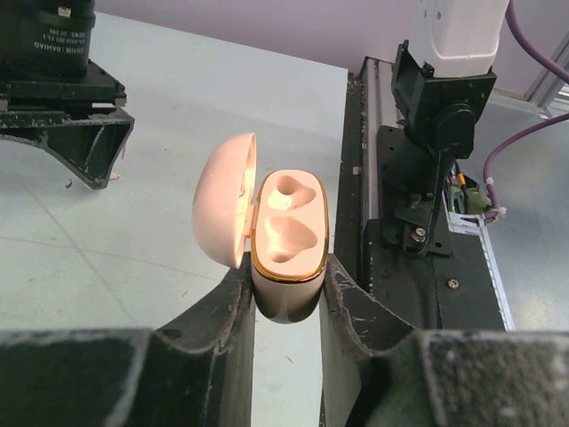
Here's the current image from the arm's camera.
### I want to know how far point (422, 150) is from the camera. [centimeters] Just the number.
35.8

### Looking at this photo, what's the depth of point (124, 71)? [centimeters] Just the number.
50.1

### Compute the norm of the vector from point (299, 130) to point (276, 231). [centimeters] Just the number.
37.3

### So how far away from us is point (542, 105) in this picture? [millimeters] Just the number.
631

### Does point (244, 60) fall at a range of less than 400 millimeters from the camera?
nope

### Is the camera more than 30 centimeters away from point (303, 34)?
yep

